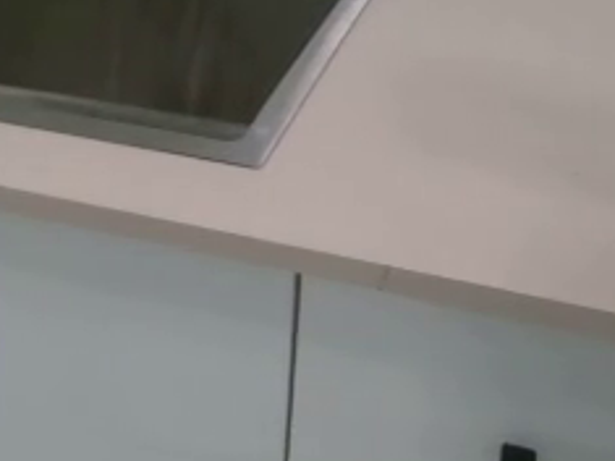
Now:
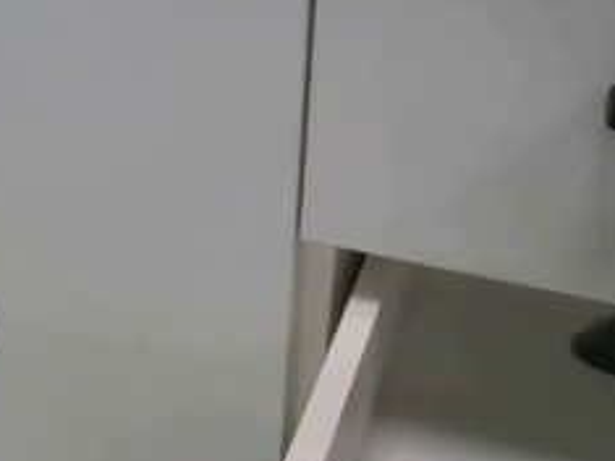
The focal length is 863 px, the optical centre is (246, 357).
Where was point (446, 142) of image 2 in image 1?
[390, 459]
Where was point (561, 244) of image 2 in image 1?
out of view
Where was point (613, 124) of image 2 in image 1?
out of view
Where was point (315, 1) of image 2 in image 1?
[296, 367]
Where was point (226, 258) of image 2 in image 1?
out of view
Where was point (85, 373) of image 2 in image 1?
out of view
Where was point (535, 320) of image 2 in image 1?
out of view
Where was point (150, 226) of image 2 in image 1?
out of view
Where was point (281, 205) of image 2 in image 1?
out of view
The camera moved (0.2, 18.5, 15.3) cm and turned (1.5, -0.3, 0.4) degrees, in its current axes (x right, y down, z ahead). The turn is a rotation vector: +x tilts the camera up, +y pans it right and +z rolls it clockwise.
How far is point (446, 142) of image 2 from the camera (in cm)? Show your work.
Same point in image 1: (390, 459)
Lens distortion: small
With the camera's turn undone = (390, 459) rotated by (-1.5, 0.3, -0.4) degrees = (396, 481)
Shift in y = 481 - 142 = 339 px
Pixels from centre = 481 - 357 = 124 px
Depth = (focal length * move down - pixels from centre * move ahead) / shift = (863 * 18.5 - 124 * 15.3) / 339 = (15965.5 - 1897.2) / 339 = 14068.3 / 339 = 41.5 cm
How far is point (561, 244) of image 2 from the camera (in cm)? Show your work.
Same point in image 1: out of view, so can't triangulate
Estimated depth ≈ 42.9 cm
